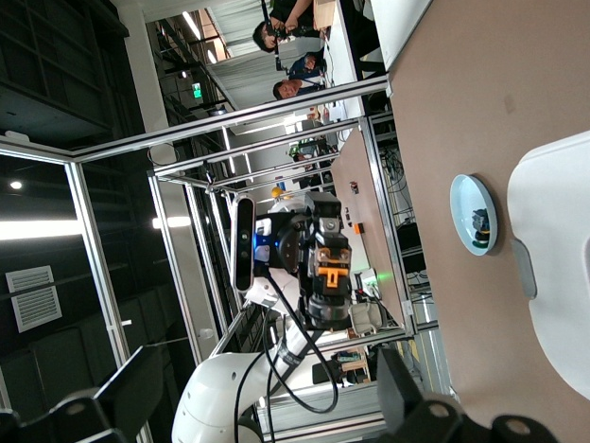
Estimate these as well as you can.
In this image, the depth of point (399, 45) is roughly 1.06 m.
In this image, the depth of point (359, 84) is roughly 1.25 m.
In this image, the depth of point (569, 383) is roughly 0.34 m.
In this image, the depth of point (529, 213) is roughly 0.35 m.
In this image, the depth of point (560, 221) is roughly 0.31 m.
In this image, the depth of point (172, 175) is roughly 2.26 m.
